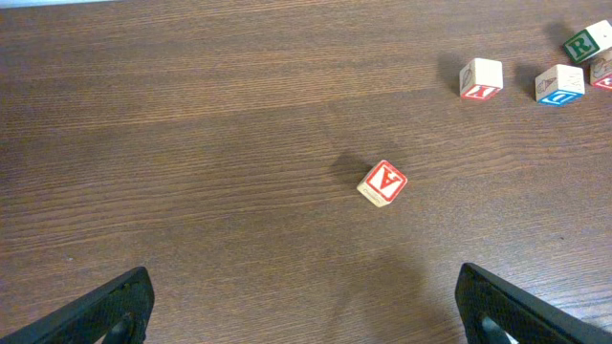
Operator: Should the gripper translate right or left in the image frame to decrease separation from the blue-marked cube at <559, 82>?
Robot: Right
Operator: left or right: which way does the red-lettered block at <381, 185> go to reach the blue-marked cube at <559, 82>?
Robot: Right
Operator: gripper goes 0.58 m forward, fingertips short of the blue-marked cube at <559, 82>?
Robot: No
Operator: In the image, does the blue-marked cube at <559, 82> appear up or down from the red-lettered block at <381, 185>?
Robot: Up
